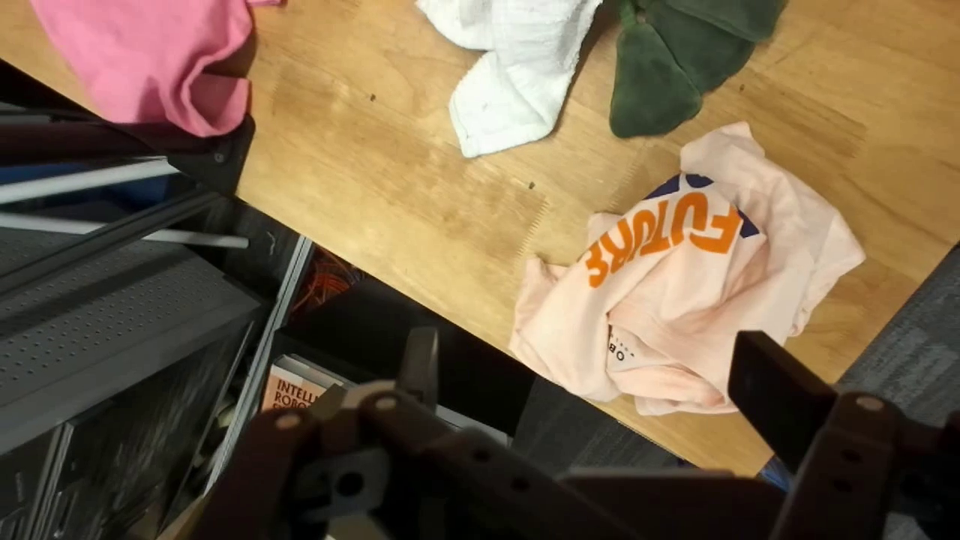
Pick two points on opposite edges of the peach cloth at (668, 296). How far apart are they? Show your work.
Real span ≈ 21.9 cm
Endpoints: (575, 394), (788, 172)
Span in pixels = √((788 - 575)² + (394 - 172)²) = 308 px
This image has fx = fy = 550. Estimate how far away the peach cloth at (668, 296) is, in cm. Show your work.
Distance = focal length × real span / span in pixels = 550 × 21.9 / 308 = 39.1 cm
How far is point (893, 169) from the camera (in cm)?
39.9
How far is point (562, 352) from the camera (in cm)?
41.9
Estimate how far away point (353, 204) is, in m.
0.51
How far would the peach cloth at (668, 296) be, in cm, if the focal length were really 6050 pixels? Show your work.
Distance = focal length × real span / span in pixels = 6050 × 21.9 / 308 = 430.2 cm
